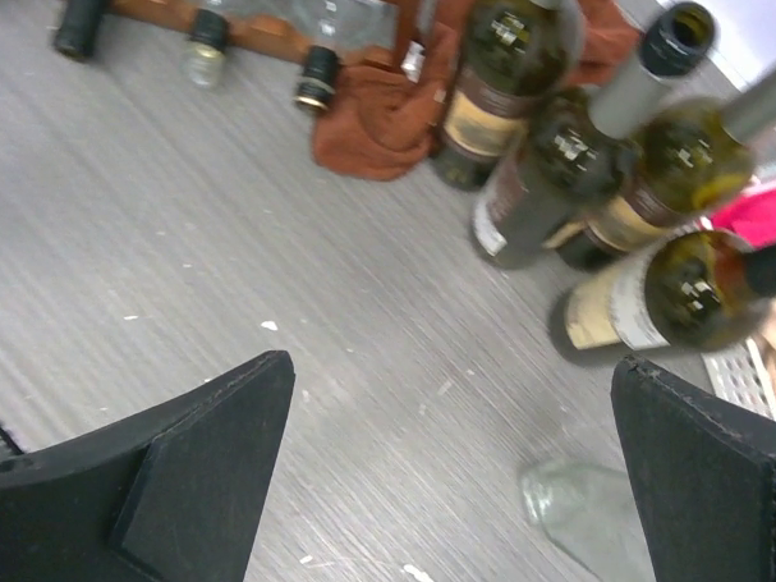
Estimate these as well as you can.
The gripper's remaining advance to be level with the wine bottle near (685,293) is 4.3 in.
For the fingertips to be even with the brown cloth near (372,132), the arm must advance 12.7 in.
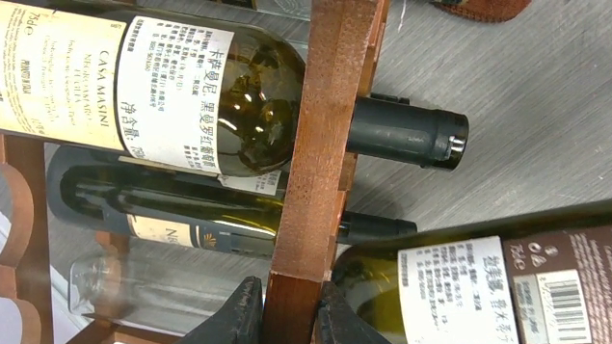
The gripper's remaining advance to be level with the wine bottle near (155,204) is 5.5 in.
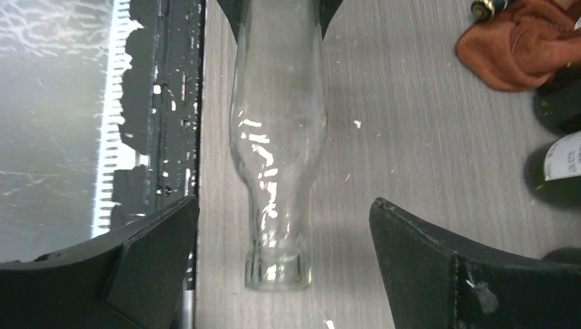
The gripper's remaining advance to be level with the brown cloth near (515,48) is 8.6 in.
